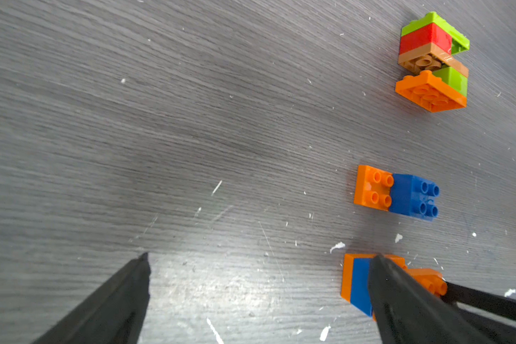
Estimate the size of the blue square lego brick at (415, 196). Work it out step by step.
Actual span ≈ 3.7 cm
Edges: (390, 190), (434, 201)
Span in the image = √((434 - 390)² + (201 - 190)²) = 45 px
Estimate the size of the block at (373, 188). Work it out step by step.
Actual span ≈ 3.0 cm
Edges: (371, 207), (377, 169)
Span in the image = √((377 - 371)² + (207 - 169)²) = 38 px
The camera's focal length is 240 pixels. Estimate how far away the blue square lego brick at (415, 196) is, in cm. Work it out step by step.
Distance from the camera = focal length × actual span / span in the image = 240 × 3.7 / 45 = 19.7 cm
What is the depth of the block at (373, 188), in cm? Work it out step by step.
Distance from the camera = focal length × actual span / span in the image = 240 × 3.0 / 38 = 18.9 cm
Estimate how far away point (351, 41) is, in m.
0.215
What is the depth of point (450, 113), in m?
0.278
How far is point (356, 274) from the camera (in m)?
0.184
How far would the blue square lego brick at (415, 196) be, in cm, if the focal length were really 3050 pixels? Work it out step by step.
Distance from the camera = focal length × actual span / span in the image = 3050 × 3.7 / 45 = 250.8 cm
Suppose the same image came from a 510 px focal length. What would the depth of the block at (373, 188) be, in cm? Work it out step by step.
Distance from the camera = focal length × actual span / span in the image = 510 × 3.0 / 38 = 40.3 cm
